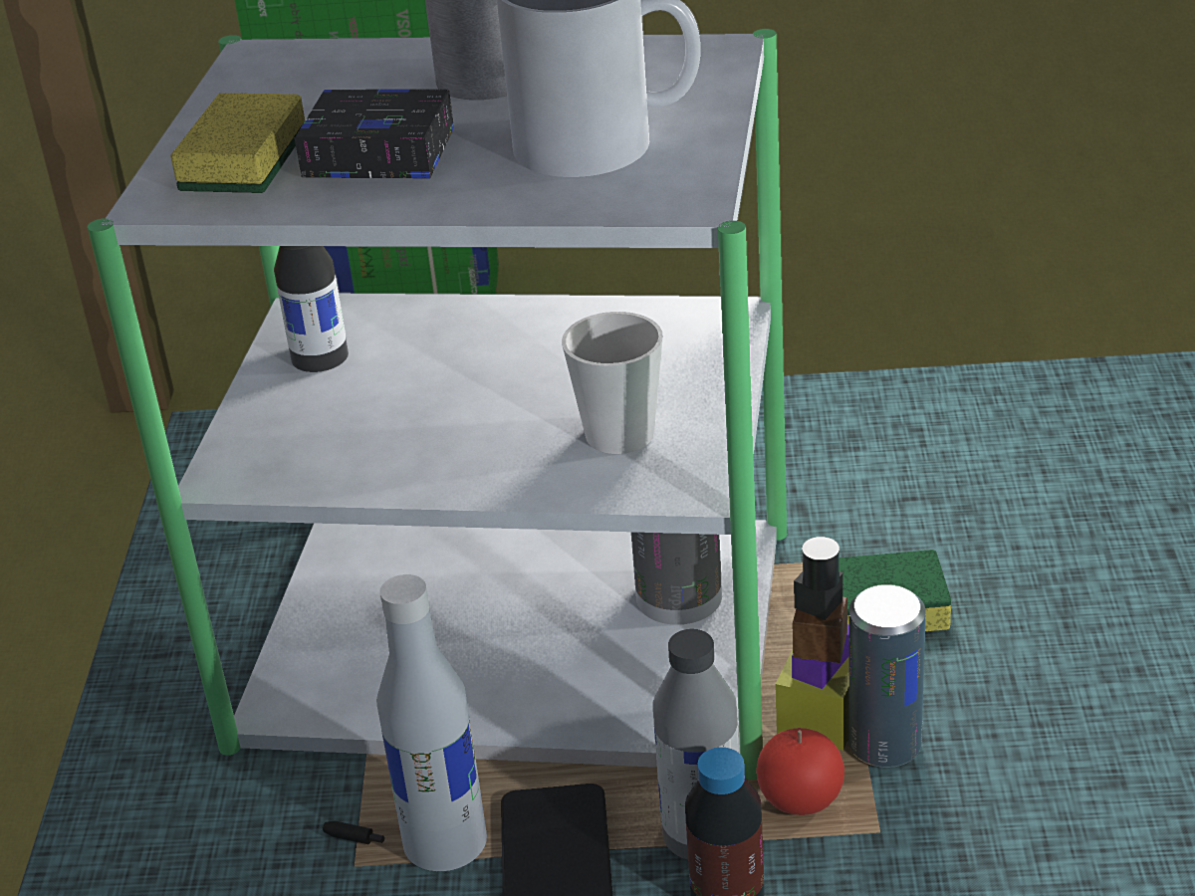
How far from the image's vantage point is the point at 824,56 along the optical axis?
462.6cm

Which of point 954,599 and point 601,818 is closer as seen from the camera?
point 601,818

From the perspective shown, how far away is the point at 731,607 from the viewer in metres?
1.56

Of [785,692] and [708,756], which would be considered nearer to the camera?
[708,756]

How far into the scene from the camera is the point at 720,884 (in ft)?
4.27

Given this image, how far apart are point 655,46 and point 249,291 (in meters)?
2.63

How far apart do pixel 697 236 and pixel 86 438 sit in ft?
8.35

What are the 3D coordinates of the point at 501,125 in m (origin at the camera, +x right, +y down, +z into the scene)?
(-0.064, -0.215, 1.310)

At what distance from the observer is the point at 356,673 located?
1533 millimetres

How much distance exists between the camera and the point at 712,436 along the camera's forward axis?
1.38 m

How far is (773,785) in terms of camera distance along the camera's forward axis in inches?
53.93

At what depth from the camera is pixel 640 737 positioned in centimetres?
145.2

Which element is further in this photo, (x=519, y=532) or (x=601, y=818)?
(x=519, y=532)

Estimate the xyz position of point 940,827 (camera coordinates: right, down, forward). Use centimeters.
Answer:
(24.0, 26.6, 137.8)

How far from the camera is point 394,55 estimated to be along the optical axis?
1.42 metres

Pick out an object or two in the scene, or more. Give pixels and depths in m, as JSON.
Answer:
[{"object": "mug", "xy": [584, 81], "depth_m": 1.204}, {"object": "cup", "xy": [617, 387], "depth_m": 1.329}]

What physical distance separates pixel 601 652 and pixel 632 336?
0.937 ft

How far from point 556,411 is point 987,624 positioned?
39.7cm
